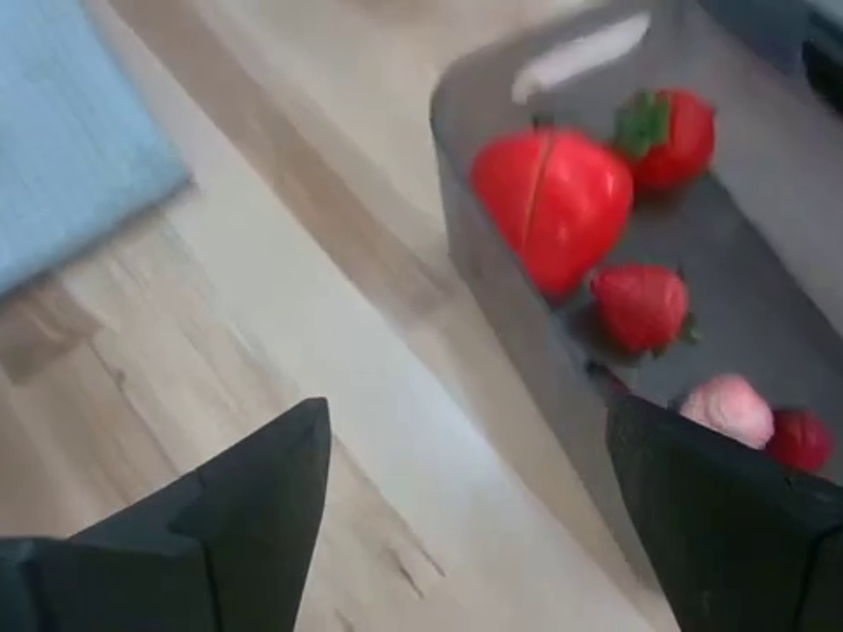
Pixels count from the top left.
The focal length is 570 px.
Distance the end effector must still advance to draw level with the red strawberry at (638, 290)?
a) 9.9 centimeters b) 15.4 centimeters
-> a)
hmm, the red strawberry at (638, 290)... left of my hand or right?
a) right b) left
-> a)
